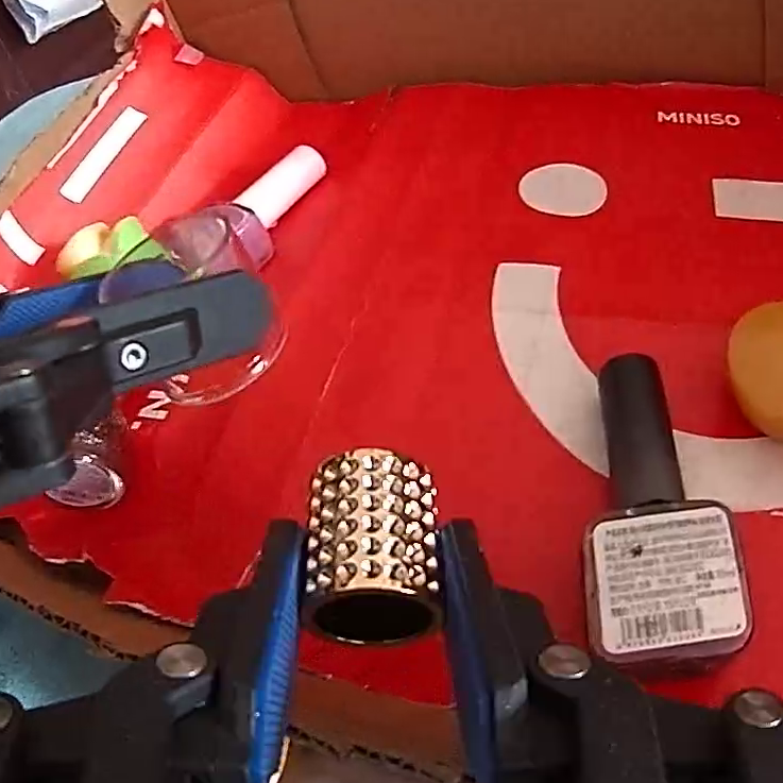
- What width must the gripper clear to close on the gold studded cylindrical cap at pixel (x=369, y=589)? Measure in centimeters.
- To fit around the gold studded cylindrical cap at pixel (x=369, y=589), the fingers should spread 2.2 cm.
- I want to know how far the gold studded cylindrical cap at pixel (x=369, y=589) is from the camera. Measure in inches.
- The gold studded cylindrical cap at pixel (x=369, y=589) sits 4.0 in from the camera.
